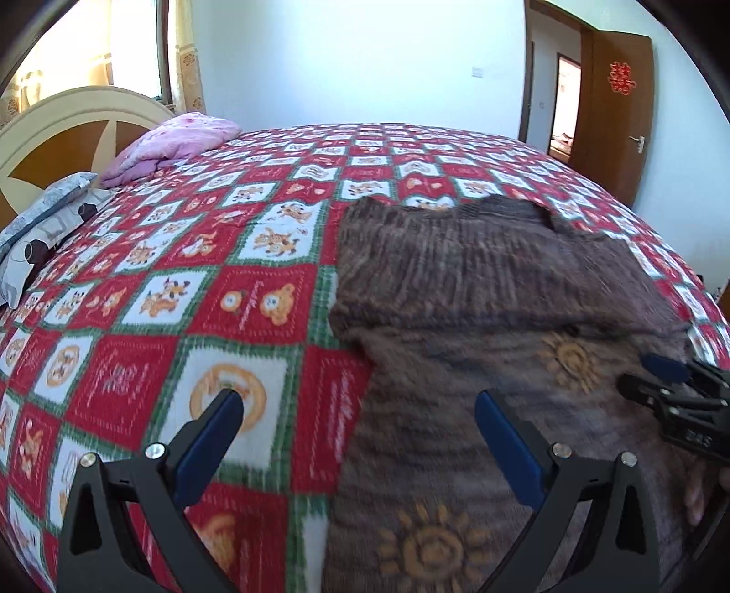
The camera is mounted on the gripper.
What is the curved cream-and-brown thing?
It is the headboard of a bed.

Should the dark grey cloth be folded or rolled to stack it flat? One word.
Folded

What depth would a depth sensor at the camera report for point 459,387? No need to be exact. Spell it out.
fifteen centimetres

Which lies at a shorter distance from the camera: the pink pillow at 174,142 or the bed at 228,283?
the bed

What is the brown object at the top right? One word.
Door

